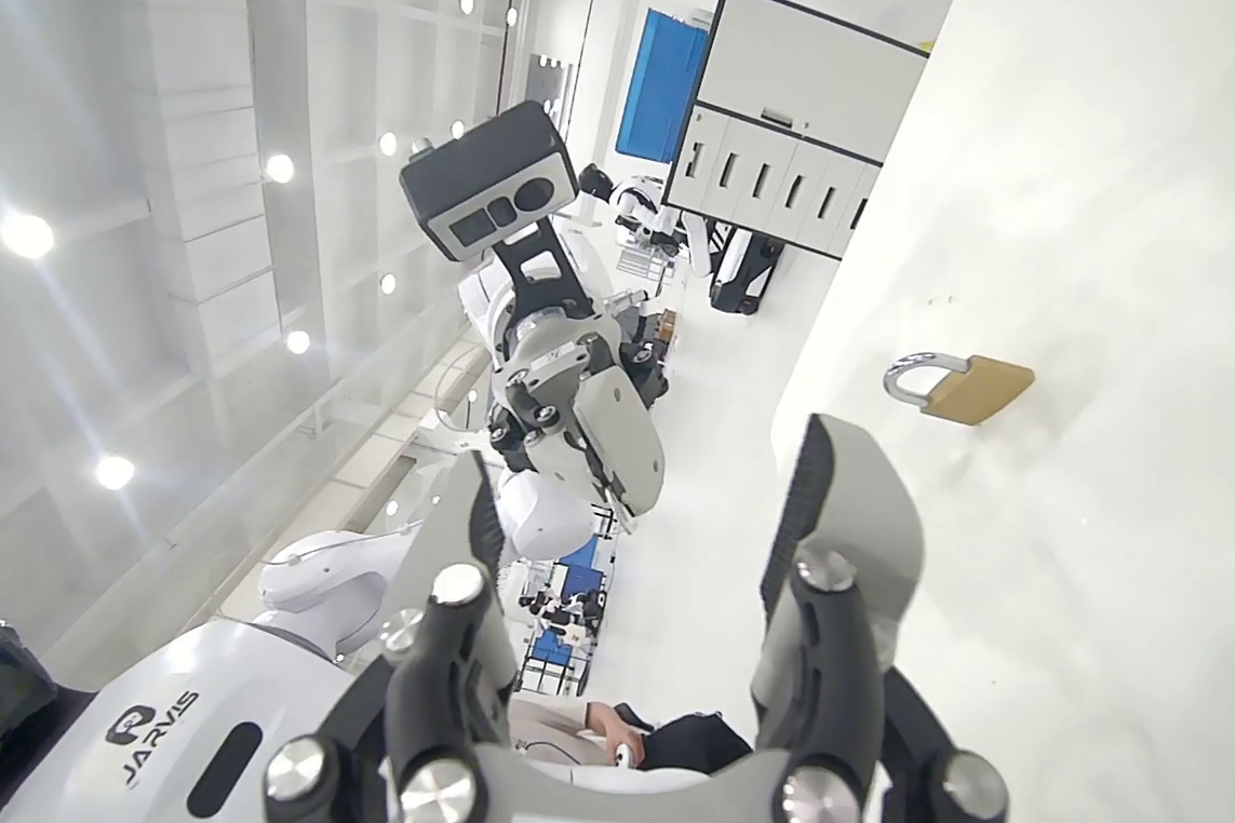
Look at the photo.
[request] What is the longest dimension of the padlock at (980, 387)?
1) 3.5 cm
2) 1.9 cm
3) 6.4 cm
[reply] 3)
